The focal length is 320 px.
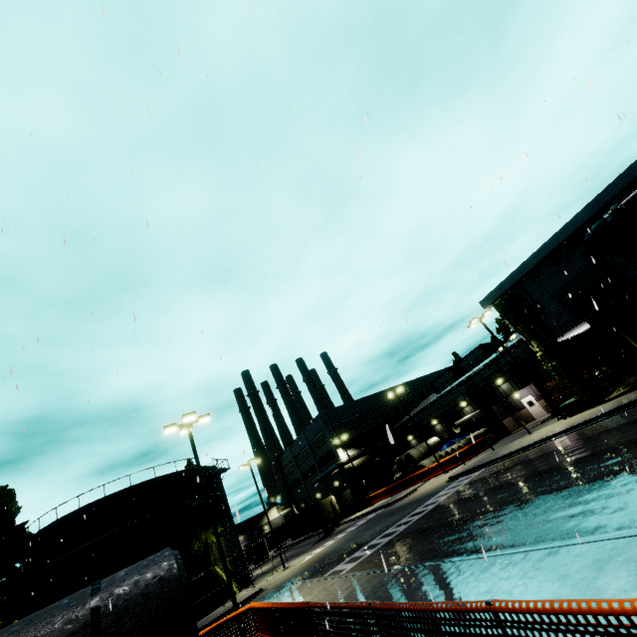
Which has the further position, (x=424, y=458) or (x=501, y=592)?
(x=424, y=458)

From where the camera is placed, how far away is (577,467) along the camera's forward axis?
41.1 feet

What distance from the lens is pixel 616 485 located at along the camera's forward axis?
909cm

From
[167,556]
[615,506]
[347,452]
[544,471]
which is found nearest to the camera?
[167,556]

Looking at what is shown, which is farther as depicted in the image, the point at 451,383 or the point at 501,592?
the point at 451,383

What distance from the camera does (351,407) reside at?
55.8 m

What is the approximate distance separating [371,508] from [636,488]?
123 feet

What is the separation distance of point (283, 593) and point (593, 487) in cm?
1712

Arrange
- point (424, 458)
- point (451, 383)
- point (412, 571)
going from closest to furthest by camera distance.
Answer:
1. point (412, 571)
2. point (424, 458)
3. point (451, 383)

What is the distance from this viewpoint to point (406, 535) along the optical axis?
55.7 feet

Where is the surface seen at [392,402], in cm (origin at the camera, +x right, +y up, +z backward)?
(1400, -1588, -6012)

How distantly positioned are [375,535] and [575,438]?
13.9 meters

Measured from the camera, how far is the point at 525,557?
286 inches

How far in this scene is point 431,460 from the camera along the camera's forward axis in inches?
1543

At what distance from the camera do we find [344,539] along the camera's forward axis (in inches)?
1106

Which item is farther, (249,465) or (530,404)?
(530,404)

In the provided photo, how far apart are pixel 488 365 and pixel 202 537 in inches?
1400

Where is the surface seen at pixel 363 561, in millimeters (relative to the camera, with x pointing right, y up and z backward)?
(2355, -12655, -16562)

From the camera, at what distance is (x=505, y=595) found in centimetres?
625

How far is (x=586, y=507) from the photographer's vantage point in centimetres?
877

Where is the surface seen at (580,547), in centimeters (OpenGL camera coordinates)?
(530, -463, -643)

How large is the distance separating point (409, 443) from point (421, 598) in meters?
45.0

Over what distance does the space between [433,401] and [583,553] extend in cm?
4094
